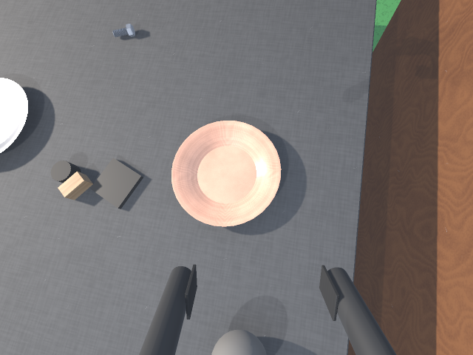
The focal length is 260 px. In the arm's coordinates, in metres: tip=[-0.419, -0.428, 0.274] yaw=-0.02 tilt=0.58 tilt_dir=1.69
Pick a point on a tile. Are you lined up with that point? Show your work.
Tile: pixel (117, 183)
Going straight down, the gripper lands at: (262, 260)
Error right in the image ≈ -0.223 m
Error up in the image ≈ 0.112 m
Image right, in the arm's axes = (cos(yaw), sin(yaw)) = (cos(-0.02), sin(-0.02)) = (1.000, -0.020)
Image up, in the arm's axes = (-sin(yaw), cos(yaw)) = (0.020, 1.000)
Move = error right × image right + error up × image up = -0.223 × (1.000, -0.020) + 0.112 × (0.020, 1.000) = (-0.221, 0.116) m
Target = tip + move = (-0.419, -0.428) + (-0.221, 0.116) = (-0.640, -0.312) m
Length of the move = √((-0.221)² + 0.116²) = 0.250 m
Lined up (within 0.02 m)? 0.250 ≥ 0.02, so no
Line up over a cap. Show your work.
Cap: pixel (63, 171)
Going straight down, the gripper lands at: (262, 260)
Error right in the image ≈ -0.305 m
Error up in the image ≈ 0.129 m
Image right, in the arm's axes = (cos(yaw), sin(yaw)) = (cos(-0.02), sin(-0.02)) = (1.000, -0.020)
Image up, in the arm's axes = (-sin(yaw), cos(yaw)) = (0.020, 1.000)
Move = error right × image right + error up × image up = -0.305 × (1.000, -0.020) + 0.129 × (0.020, 1.000) = (-0.302, 0.135) m
Target = tip + move = (-0.419, -0.428) + (-0.302, 0.135) = (-0.721, -0.293) m
Length of the move = √((-0.302)² + 0.135²) = 0.331 m
Lined up already (within 0.02 m)? 0.331 ≥ 0.02, so no
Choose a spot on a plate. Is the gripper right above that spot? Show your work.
Plate: pixel (226, 173)
Going straight down, the gripper lands at: (262, 260)
Error right in the image ≈ -0.053 m
Error up in the image ≈ 0.126 m
Image right, in the arm's axes = (cos(yaw), sin(yaw)) = (cos(-0.02), sin(-0.02)) = (1.000, -0.020)
Image up, in the arm's axes = (-sin(yaw), cos(yaw)) = (0.020, 1.000)
Move = error right × image right + error up × image up = -0.053 × (1.000, -0.020) + 0.126 × (0.020, 1.000) = (-0.050, 0.127) m
Target = tip + move = (-0.419, -0.428) + (-0.050, 0.127) = (-0.469, -0.301) m
Length of the move = √((-0.050)² + 0.127²) = 0.136 m
Lined up (within 0.02 m)? 0.136 ≥ 0.02, so no
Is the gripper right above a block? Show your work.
Block: pixel (75, 186)
Going straight down, the gripper lands at: (262, 260)
Error right in the image ≈ -0.281 m
Error up in the image ≈ 0.105 m
Image right, in the arm's axes = (cos(yaw), sin(yaw)) = (cos(-0.02), sin(-0.02)) = (1.000, -0.020)
Image up, in the arm's axes = (-sin(yaw), cos(yaw)) = (0.020, 1.000)
Move = error right × image right + error up × image up = -0.281 × (1.000, -0.020) + 0.105 × (0.020, 1.000) = (-0.279, 0.111) m
Target = tip + move = (-0.419, -0.428) + (-0.279, 0.111) = (-0.698, -0.317) m
Length of the move = √((-0.279)² + 0.111²) = 0.300 m
Lined up (within 0.02 m)? 0.300 ≥ 0.02, so no
